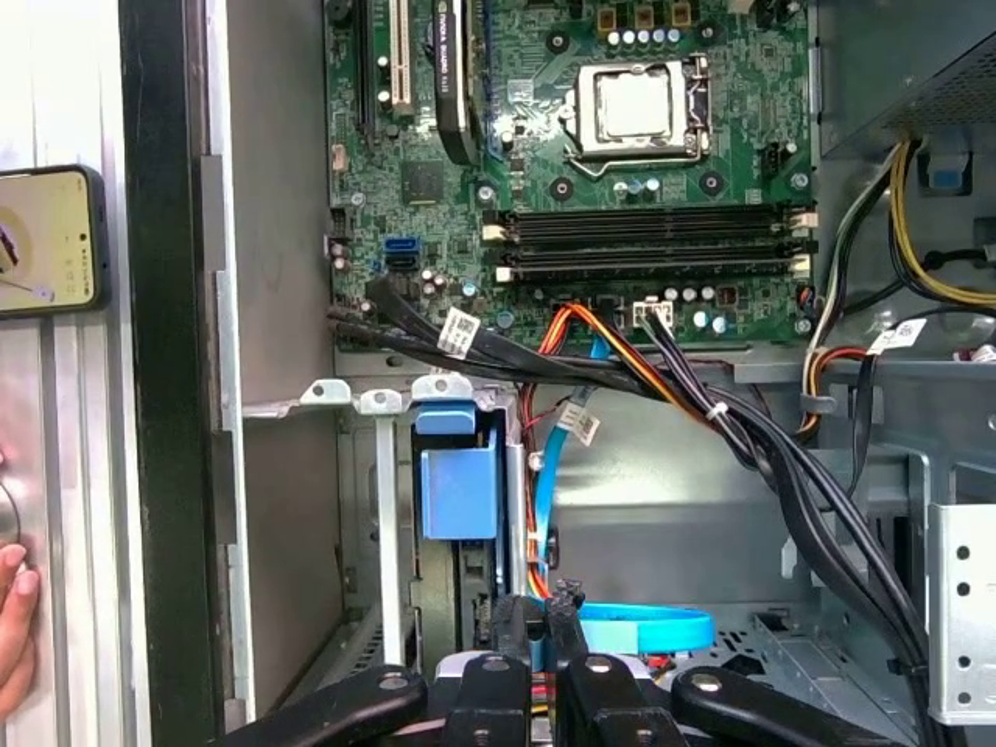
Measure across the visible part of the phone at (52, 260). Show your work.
True span ≈ 7.8 cm
Edge pixels: (50, 167), (54, 312)
Span in pixels = √((54 - 50)² + (312 - 167)²) = 145 px
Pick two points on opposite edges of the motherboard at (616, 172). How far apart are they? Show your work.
True span ≈ 24.4 cm
Edge pixels: (330, 172), (811, 172)
Span in pixels = 811 - 330 = 481 px
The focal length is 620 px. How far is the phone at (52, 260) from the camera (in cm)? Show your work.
Distance from the camera = focal length · true span / span in pixels = 620 · 7.8 / 145 = 33.4 cm
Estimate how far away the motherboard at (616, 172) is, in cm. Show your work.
Distance from the camera = focal length · true span / span in pixels = 620 · 24.4 / 481 = 31.5 cm
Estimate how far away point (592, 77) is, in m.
0.307
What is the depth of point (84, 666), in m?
0.353
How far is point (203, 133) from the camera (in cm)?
16.7
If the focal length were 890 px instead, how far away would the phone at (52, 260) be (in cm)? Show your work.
Distance from the camera = focal length · true span / span in pixels = 890 · 7.8 / 145 = 47.9 cm
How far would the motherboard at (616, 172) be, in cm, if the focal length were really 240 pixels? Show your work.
Distance from the camera = focal length · true span / span in pixels = 240 · 24.4 / 481 = 12.2 cm
